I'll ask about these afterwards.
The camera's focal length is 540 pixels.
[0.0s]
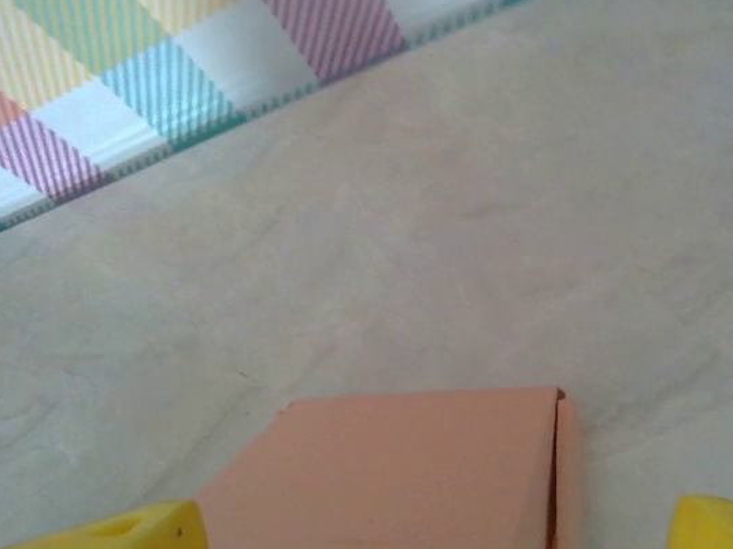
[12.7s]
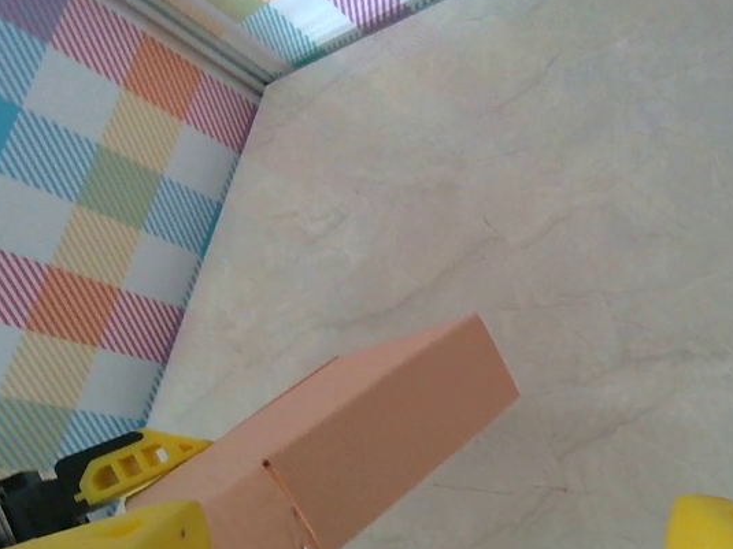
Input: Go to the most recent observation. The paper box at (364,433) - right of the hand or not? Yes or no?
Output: no
